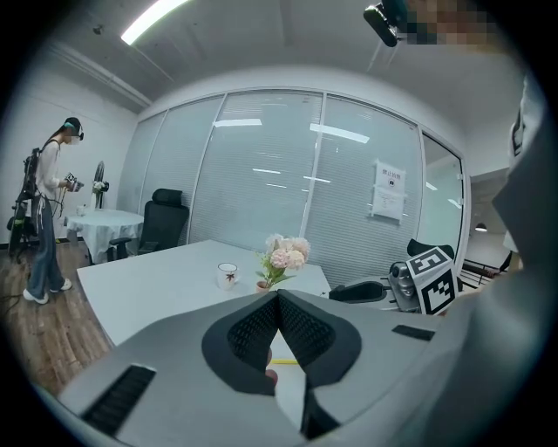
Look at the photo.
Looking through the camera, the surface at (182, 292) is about 385 millimetres away.
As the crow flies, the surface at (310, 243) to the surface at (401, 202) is 925 millimetres.
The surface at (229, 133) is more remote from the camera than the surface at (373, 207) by 153 millimetres.
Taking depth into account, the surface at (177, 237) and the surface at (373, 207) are 1849 millimetres apart.
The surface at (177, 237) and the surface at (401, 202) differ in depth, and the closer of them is the surface at (401, 202).
